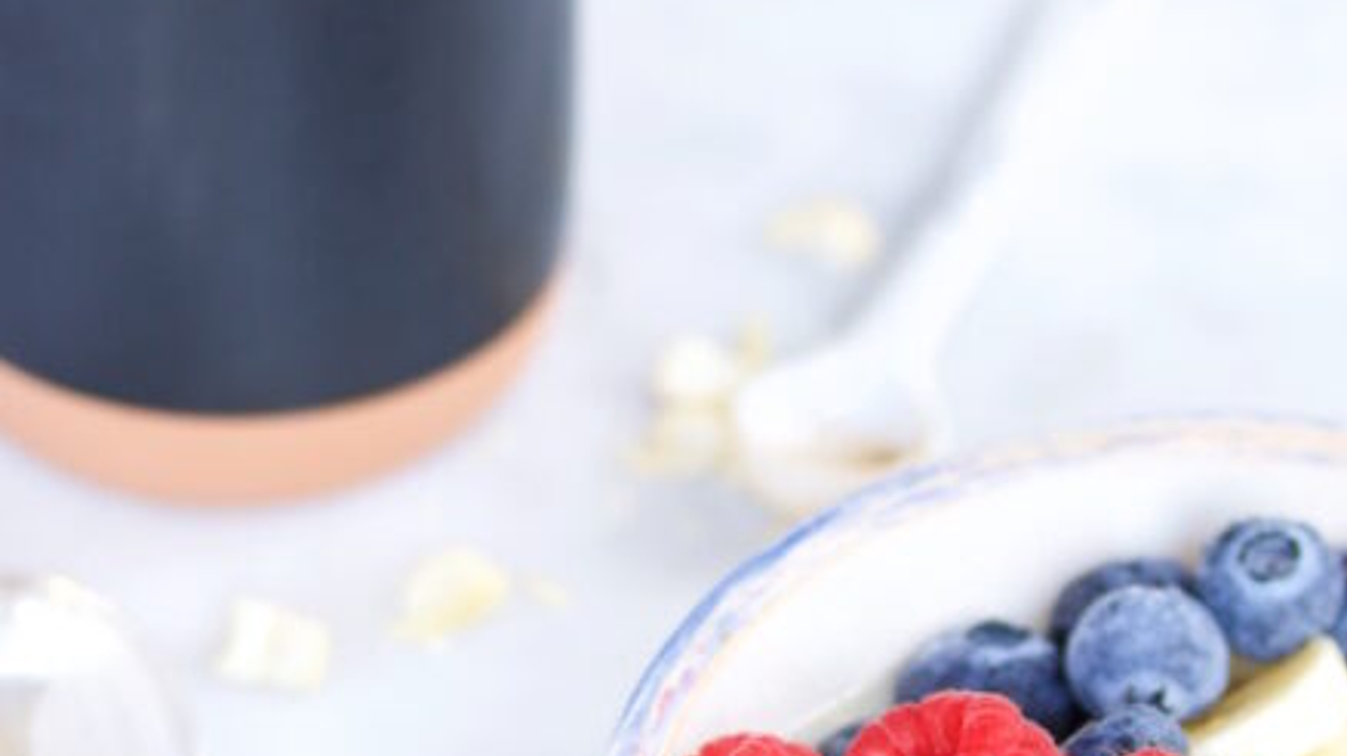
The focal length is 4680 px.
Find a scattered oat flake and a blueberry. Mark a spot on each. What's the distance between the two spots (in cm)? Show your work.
Scattered oat flake: at (828, 232), depth: about 55.5 cm
Blueberry: at (994, 671), depth: about 45.2 cm
Offset in the image plane: about 5.0 cm
Depth offset = 55.5 - 45.2 = 10.3 cm
Distance = sqrt(offset in the image plane^2 + depth offset^2) = sqrt(5.0^2 + 10.3^2) = 11.4 cm
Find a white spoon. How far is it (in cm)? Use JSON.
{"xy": [942, 256], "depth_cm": 53.4}
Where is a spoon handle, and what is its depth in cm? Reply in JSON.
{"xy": [1010, 152], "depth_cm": 54.5}
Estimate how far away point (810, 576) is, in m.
0.454
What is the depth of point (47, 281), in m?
0.484
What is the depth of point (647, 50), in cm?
58.5
